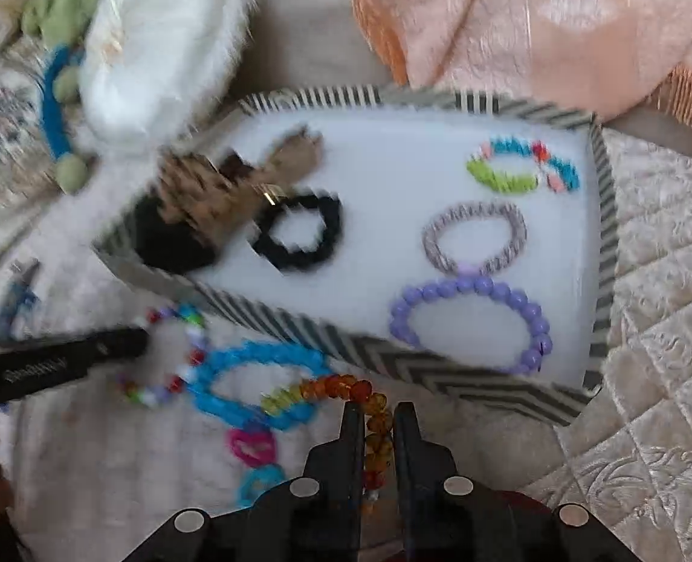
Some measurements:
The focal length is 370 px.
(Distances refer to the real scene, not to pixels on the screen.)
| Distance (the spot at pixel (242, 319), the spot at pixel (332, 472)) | 11.6 cm |
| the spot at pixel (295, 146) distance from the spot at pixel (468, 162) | 12.8 cm |
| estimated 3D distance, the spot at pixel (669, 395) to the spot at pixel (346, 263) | 18.3 cm |
